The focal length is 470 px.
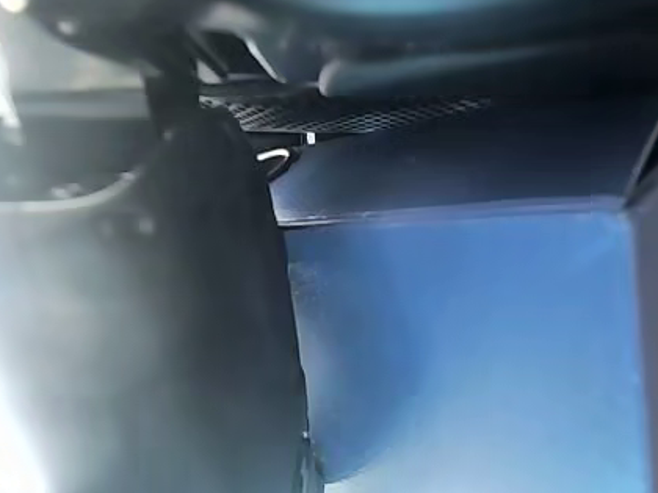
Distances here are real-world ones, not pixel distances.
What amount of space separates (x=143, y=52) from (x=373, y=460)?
0.220 feet

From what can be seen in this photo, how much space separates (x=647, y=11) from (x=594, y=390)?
5.6 cm

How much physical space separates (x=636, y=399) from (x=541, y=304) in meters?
0.019

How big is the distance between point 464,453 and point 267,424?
0.107ft

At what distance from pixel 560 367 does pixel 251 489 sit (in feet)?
0.144

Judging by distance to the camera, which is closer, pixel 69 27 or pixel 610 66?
pixel 69 27

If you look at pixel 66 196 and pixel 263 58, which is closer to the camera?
pixel 66 196

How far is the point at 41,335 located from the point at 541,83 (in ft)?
0.269

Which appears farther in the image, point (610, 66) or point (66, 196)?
point (610, 66)

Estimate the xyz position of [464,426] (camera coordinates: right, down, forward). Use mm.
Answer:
(21, 28, 70)

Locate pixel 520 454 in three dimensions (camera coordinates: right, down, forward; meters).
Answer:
(0.029, 0.032, 0.068)

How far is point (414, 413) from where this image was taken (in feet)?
0.238

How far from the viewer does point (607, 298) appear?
0.185 ft

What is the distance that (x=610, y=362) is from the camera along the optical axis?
59 mm

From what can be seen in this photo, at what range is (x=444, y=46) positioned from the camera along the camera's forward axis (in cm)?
6.7

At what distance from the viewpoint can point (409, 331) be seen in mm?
68

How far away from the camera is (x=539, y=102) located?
88 mm

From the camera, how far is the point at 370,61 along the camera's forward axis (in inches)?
2.86

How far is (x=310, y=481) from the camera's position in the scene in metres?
0.073

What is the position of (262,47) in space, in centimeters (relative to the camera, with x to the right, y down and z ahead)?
(-0.8, -2.6, 6.5)

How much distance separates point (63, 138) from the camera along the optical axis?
0.050 metres
